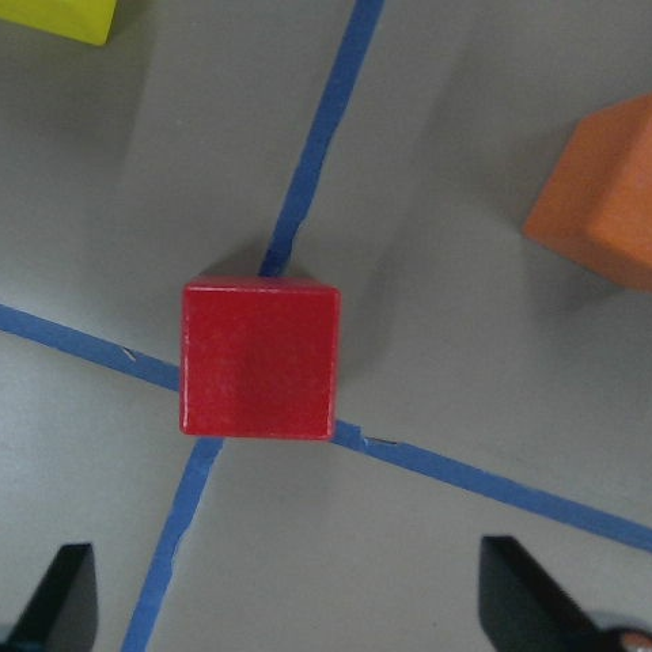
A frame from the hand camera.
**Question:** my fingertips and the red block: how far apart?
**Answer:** Approx. 6.6 cm.

